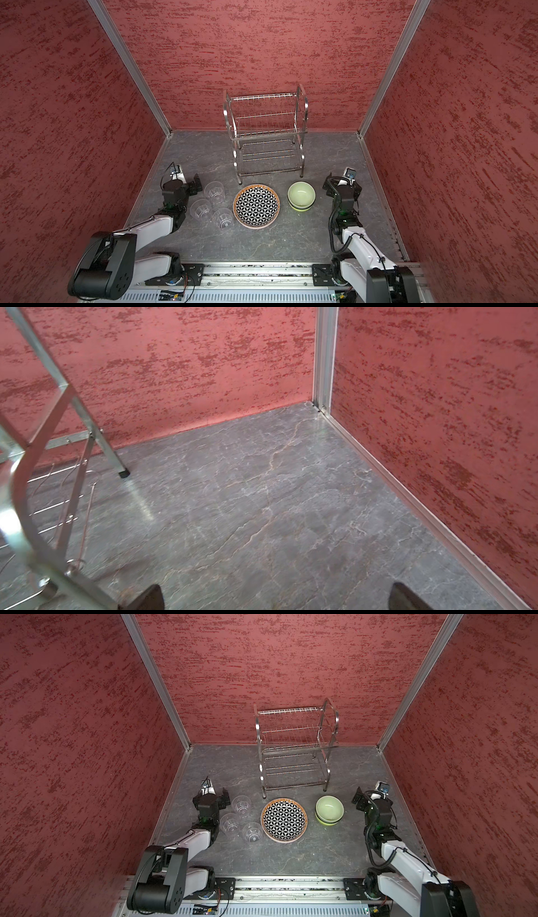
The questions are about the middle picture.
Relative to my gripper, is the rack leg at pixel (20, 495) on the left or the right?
left
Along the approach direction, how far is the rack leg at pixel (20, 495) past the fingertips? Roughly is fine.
8 centimeters
